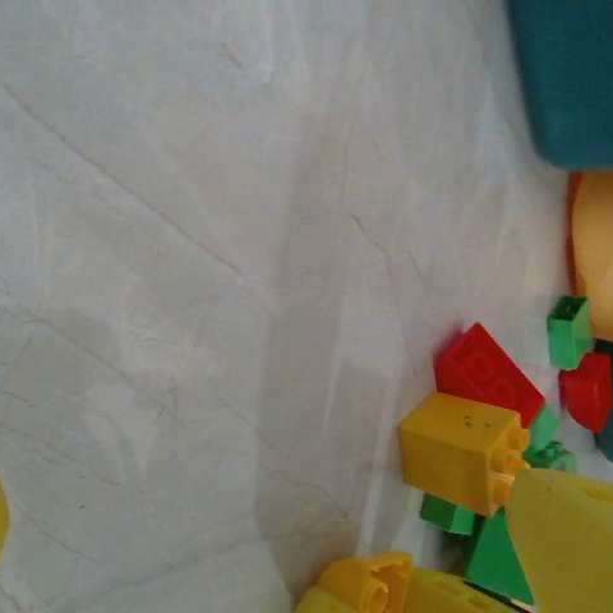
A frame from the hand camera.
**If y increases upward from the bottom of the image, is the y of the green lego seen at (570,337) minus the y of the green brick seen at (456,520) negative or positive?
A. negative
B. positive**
B.

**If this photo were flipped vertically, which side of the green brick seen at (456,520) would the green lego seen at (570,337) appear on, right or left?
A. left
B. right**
B.

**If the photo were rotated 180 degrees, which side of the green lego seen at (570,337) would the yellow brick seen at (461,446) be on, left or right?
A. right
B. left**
A.

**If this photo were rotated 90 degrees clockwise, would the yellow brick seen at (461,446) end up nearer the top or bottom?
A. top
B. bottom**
B.

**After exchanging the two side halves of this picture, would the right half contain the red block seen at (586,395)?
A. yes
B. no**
B.

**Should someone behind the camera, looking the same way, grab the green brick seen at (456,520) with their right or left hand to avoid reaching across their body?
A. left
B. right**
B.

